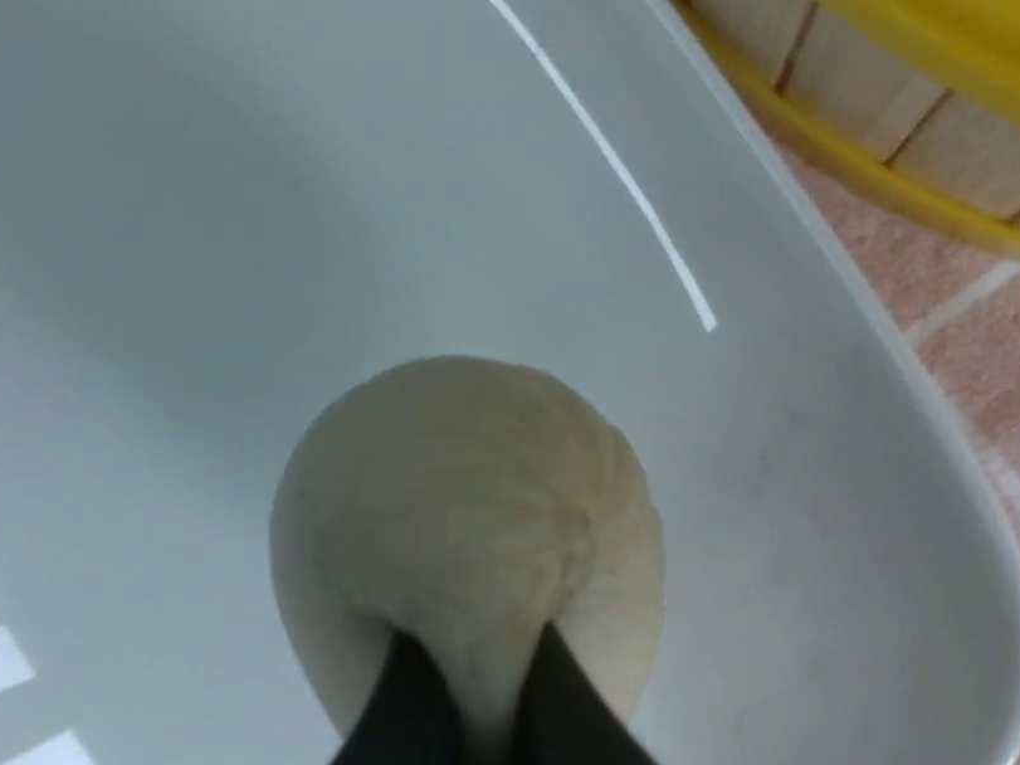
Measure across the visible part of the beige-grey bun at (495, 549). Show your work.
Actual size ≈ 4.4 cm
Edge pixels: (272, 549), (662, 549)
Size in the image = 662 - 272 = 390 px
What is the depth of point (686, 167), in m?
0.17
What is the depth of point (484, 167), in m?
0.19
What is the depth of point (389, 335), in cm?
18.9
